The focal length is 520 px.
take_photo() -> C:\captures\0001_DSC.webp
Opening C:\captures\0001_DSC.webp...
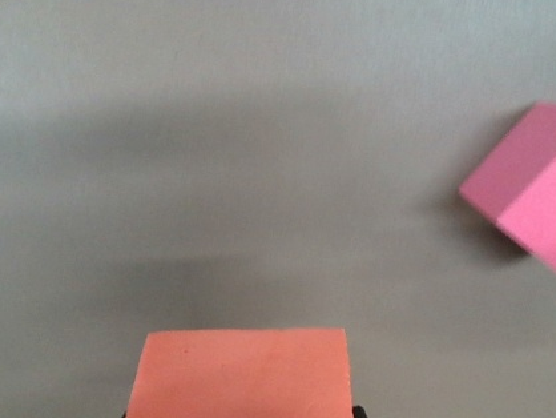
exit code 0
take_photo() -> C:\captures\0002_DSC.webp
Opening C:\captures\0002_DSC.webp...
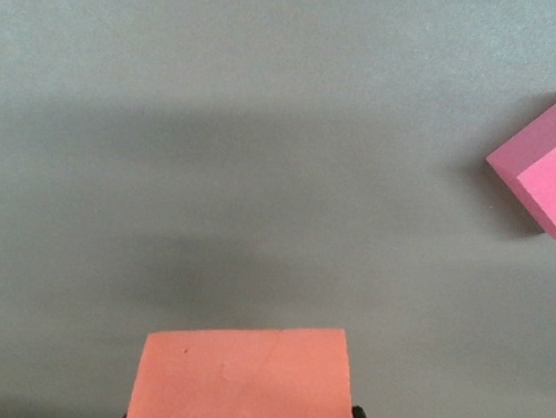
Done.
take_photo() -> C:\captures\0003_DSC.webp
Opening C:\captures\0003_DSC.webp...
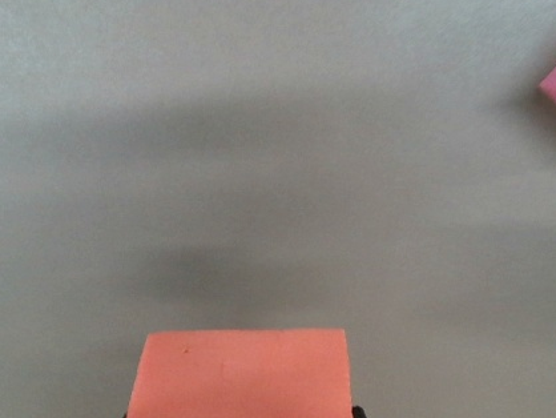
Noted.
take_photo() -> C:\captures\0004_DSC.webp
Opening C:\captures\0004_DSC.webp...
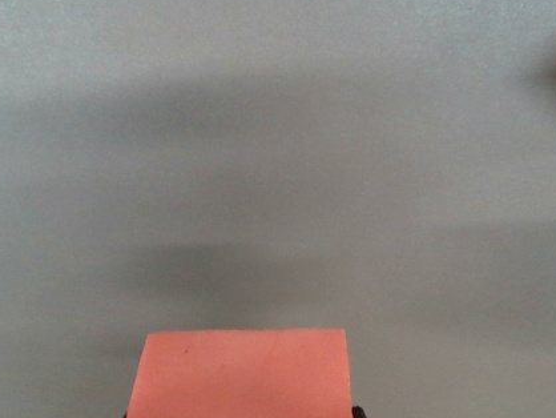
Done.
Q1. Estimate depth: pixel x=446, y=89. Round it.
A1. 26 centimeters

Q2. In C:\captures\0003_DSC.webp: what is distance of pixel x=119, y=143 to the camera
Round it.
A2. 31 centimeters

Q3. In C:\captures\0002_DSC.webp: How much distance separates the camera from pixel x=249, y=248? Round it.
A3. 33 centimeters

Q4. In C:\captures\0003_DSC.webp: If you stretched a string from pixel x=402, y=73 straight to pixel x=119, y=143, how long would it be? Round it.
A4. 17 centimeters

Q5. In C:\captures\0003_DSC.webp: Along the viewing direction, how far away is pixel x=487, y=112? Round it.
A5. 28 centimeters

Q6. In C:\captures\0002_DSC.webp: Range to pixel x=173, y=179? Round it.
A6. 33 centimeters

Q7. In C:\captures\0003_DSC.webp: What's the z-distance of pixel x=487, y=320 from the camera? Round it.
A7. 31 centimeters

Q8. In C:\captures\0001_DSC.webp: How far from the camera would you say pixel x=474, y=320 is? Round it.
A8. 30 centimeters

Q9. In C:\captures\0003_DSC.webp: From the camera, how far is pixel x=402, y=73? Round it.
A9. 28 centimeters

